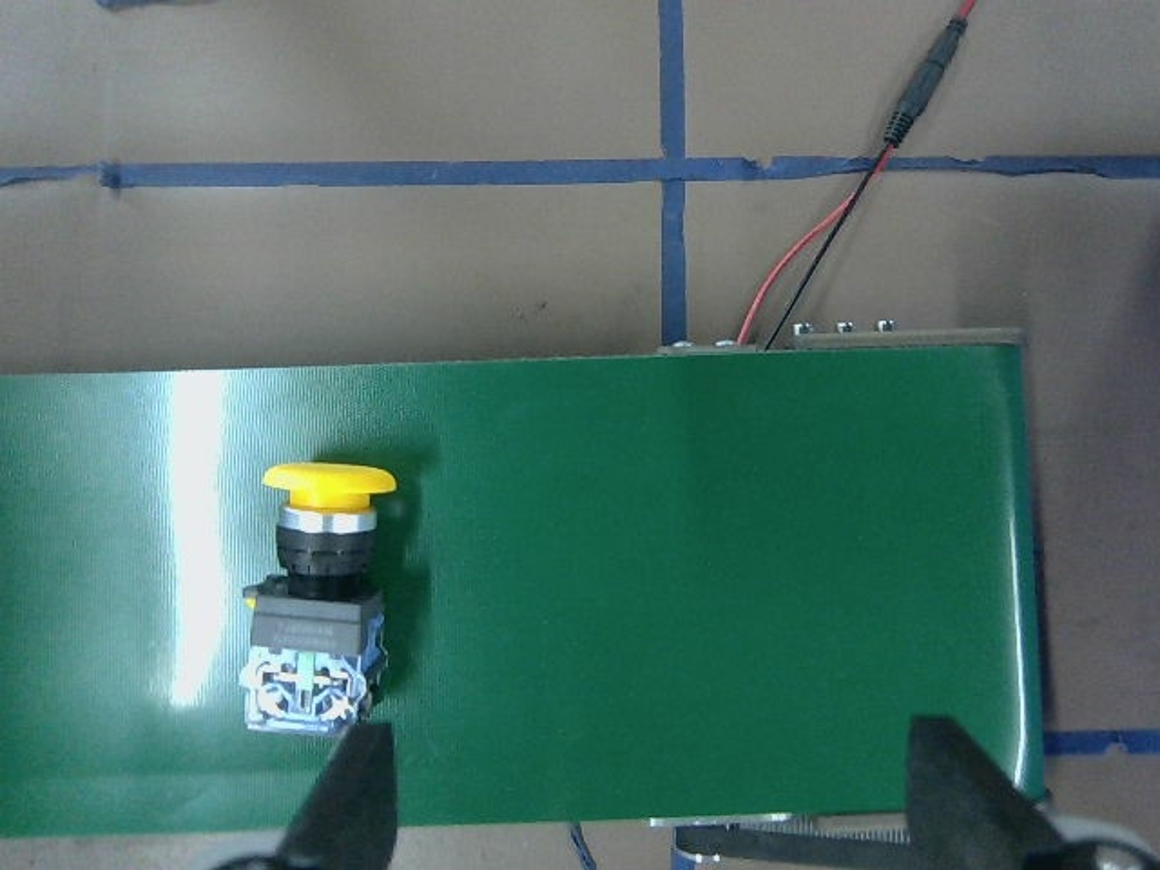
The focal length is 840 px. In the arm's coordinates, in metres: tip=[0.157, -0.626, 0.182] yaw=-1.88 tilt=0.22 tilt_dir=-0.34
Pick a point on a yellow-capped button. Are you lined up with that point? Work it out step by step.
Yellow-capped button: at (319, 484)
Spot straight below the gripper: (620, 647)
Gap right in the image ≈ -0.094 m
Gap up in the image ≈ 0.055 m
Image right, in the arm's axes = (cos(yaw), sin(yaw)) = (cos(-1.88), sin(-1.88)) = (-0.304, -0.953)
Image up, in the arm's axes = (-sin(yaw), cos(yaw)) = (0.953, -0.304)
Move = gap right × image right + gap up × image up = -0.094 × (-0.304, -0.953) + 0.055 × (0.953, -0.304) = (0.081, 0.073) m
New position = tip + move = (0.157, -0.626) + (0.081, 0.073) = (0.238, -0.553) m
Length of the move = √(0.081² + 0.073²) = 0.109 m
Lined up (within 0.02 m)? 0.109 ≥ 0.02, so no
